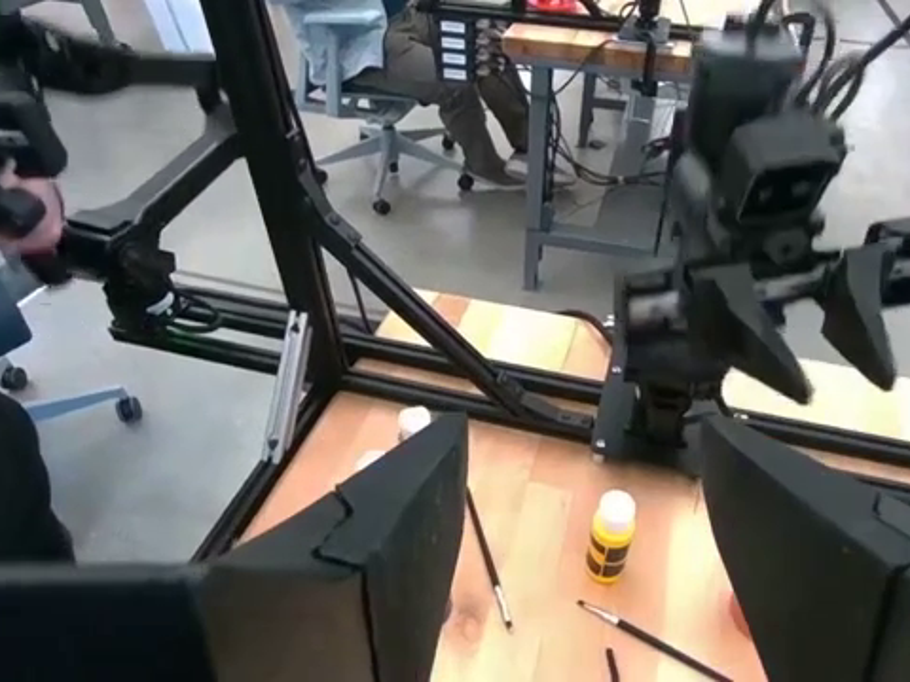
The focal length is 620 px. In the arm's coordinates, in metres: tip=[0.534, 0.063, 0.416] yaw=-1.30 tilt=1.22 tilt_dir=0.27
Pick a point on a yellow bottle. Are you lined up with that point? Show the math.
Yellow bottle: pixel (607, 537)
Going straight down, the gripper lands: below the image
Offset right in the image ≈ 0.052 m
Offset up in the image ≈ 0.193 m
Image right, in the arm's axes = (cos(yaw), sin(yaw)) = (cos(-1.30), sin(-1.30)) = (0.267, -0.964)
Image up, in the arm's axes = (-sin(yaw), cos(yaw)) = (0.964, 0.267)
Move = offset right · image right + offset up · image up = 0.052 · (0.267, -0.964) + 0.193 · (0.964, 0.267) = (0.200, 0.001) m
Goal = tip + move = (0.534, 0.063) + (0.200, 0.001) = (0.734, 0.064) m
Distance to move = √(0.200² + 0.001²) = 0.200 m
Lined up (within 0.02 m)? 0.200 ≥ 0.02, so no
